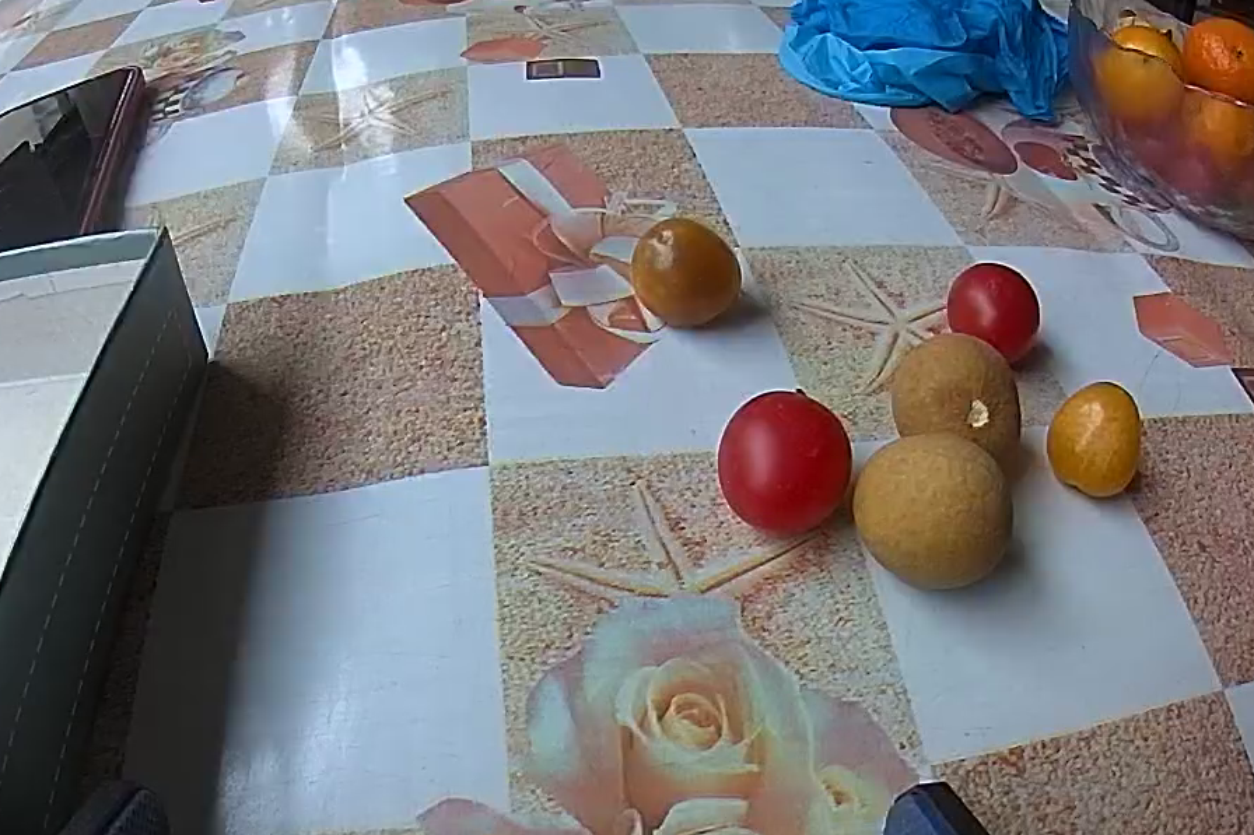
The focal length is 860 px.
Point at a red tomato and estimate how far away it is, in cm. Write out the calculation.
Position in the image: (784, 453)
Endpoints: (783, 390), (783, 532)
Span in pixels = 532 − 390 = 142 px
Real span ≈ 2.4 cm
Depth = focal length × real span / span in pixels = 860 × 2.4 / 142 = 14.5 cm
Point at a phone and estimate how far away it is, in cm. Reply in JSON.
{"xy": [45, 176], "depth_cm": 24.5}
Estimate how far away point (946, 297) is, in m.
0.185
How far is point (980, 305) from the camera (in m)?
0.160
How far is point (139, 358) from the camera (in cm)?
14.8
